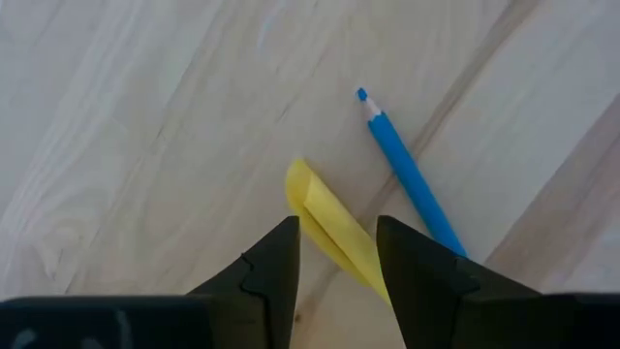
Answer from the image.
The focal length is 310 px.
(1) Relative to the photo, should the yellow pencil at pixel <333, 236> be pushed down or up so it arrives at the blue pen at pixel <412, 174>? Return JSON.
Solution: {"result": "up"}
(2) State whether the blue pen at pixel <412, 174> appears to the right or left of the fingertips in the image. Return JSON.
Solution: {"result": "right"}
